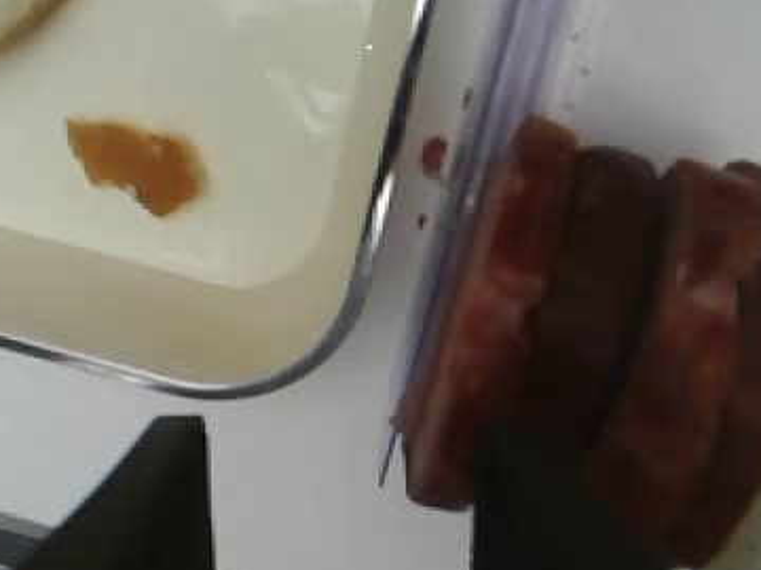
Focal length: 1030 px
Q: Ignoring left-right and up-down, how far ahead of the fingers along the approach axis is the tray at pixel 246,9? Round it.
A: 8 cm.
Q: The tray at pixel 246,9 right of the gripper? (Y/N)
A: N.
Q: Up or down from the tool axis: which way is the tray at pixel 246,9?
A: Up.
